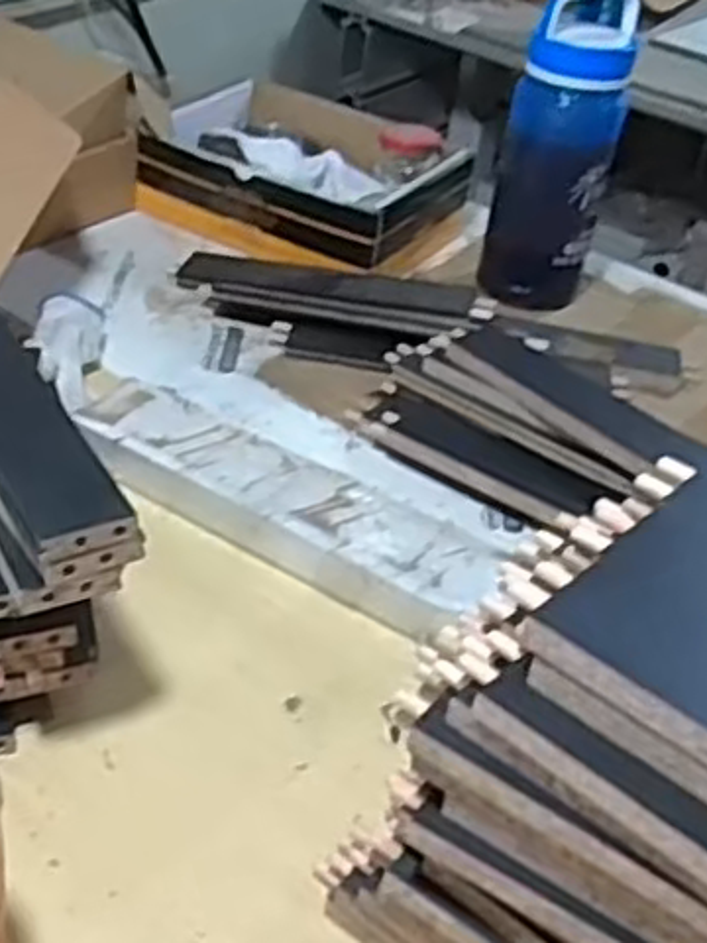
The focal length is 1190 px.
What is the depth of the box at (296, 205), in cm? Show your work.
Endpoints: (173, 112), (451, 214)
Physical span: about 32.3 cm
Span in pixels = sqrt((451 - 173)^2 + (214 - 112)^2) = 296 px
Distance = focal length * physical span / span in pixels = 1190 * 32.3 / 296 = 129.9 cm
